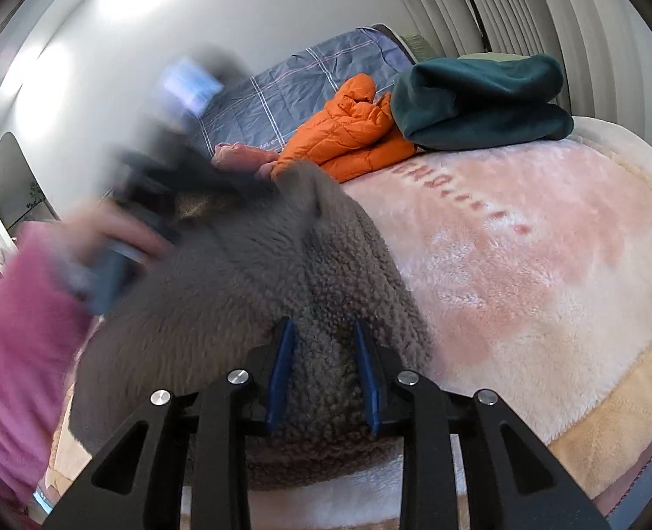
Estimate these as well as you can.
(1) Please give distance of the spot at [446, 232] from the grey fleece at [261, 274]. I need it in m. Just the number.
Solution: 0.149
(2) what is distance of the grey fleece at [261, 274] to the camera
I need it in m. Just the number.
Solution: 0.152
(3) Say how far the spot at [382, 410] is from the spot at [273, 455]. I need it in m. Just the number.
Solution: 0.058
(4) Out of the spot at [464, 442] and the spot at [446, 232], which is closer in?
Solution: spot at [464, 442]
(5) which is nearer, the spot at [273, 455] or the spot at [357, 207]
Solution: spot at [273, 455]
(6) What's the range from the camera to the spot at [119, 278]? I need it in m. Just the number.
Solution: 0.147
